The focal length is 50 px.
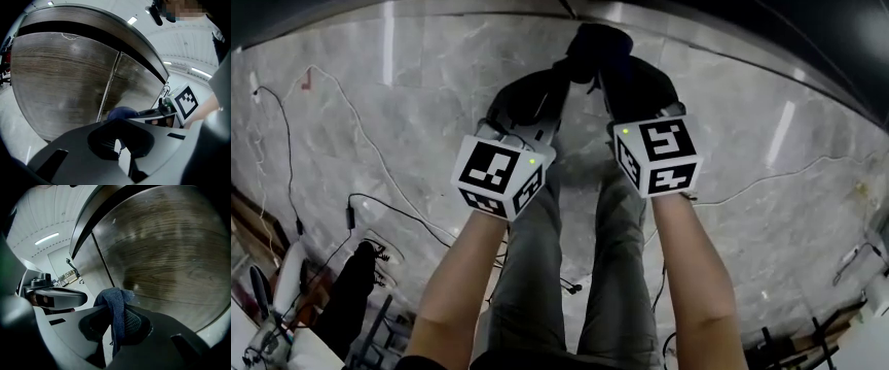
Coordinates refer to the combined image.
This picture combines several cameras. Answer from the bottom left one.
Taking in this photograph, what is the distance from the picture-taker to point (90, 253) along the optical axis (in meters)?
0.166

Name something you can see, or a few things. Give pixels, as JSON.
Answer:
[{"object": "cabinet doors", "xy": [173, 257]}]

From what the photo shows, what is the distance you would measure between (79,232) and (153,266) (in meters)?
0.243

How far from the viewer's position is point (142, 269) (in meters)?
0.094

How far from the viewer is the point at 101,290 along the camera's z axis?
0.279 meters

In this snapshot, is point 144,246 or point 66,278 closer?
point 144,246

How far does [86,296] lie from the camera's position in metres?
0.108

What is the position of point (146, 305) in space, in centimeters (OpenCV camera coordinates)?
(8.8, 7.8, 13.2)

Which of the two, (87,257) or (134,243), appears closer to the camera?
(134,243)

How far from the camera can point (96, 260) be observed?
0.167 m

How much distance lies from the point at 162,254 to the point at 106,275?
6.06 inches

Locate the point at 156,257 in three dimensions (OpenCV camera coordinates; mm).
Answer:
(61, -30, 69)

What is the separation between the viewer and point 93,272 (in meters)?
0.226

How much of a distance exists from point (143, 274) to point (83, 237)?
0.723 ft

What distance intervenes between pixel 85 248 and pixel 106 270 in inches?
4.71

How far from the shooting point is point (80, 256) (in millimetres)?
228

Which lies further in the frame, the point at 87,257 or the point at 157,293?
the point at 87,257

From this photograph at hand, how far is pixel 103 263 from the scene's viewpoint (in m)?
0.154
